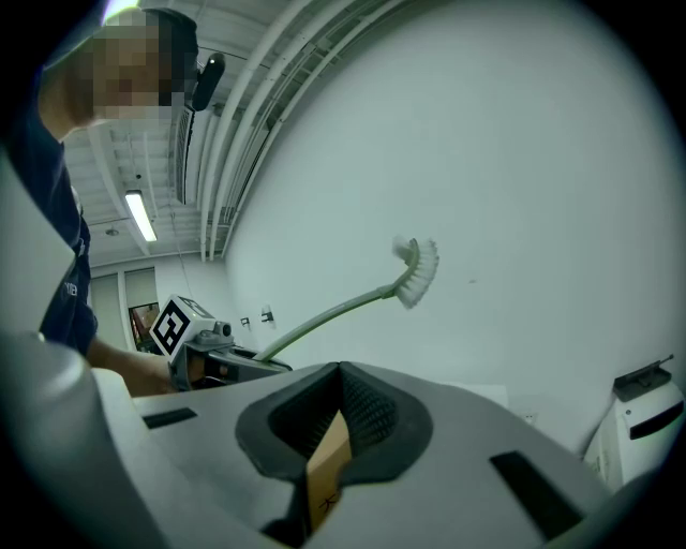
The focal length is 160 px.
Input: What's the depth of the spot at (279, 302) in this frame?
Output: Approximately 135.2 centimetres
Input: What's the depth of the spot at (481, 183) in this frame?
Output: Approximately 36.9 centimetres
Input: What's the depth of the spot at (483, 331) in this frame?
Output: Approximately 41.9 centimetres
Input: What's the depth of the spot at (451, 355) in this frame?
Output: Approximately 49.6 centimetres
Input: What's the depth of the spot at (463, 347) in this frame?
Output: Approximately 46.7 centimetres
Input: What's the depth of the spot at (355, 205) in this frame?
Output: Approximately 70.1 centimetres
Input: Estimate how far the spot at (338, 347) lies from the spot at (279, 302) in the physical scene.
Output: Approximately 71.8 centimetres
